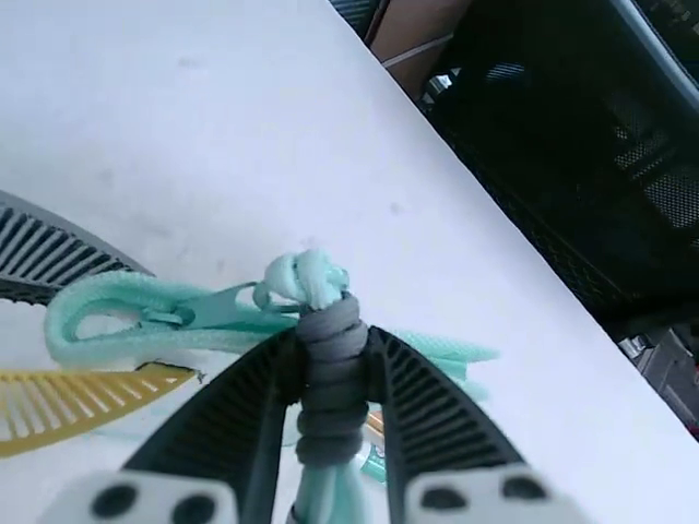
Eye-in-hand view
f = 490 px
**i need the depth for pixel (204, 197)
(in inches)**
Roughly 13.9 inches.

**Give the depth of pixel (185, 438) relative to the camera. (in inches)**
Depth: 3.6 inches.

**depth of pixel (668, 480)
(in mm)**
About 441 millimetres.

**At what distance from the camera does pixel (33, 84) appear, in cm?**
It's roughly 33.1 centimetres from the lens.

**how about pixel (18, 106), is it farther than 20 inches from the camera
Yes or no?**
No

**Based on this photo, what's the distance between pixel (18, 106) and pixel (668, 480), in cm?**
Looks like 59.4 centimetres.

